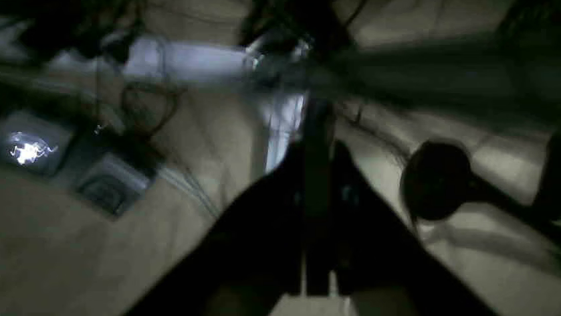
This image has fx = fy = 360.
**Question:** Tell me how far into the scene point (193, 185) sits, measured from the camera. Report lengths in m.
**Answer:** 0.677 metres

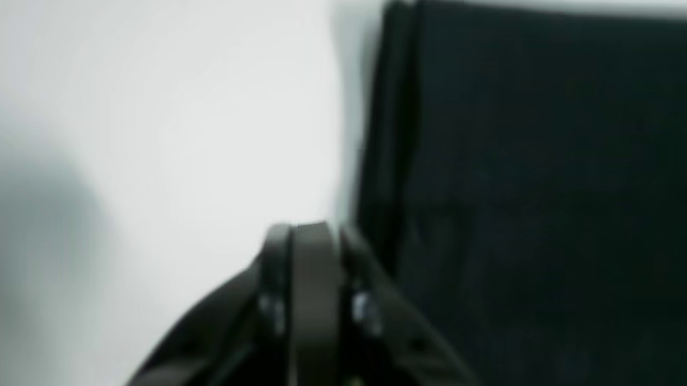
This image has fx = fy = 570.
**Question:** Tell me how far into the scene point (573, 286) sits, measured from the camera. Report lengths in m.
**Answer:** 0.223 metres

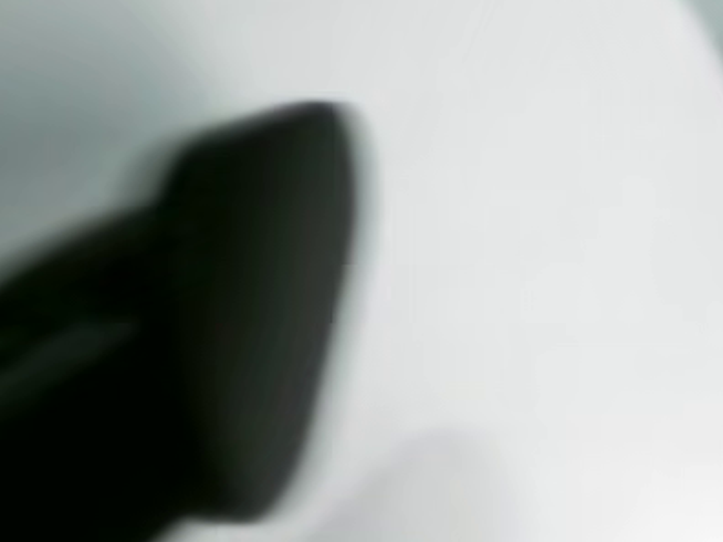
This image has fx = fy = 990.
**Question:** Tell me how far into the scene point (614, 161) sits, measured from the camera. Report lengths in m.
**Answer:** 0.209 metres

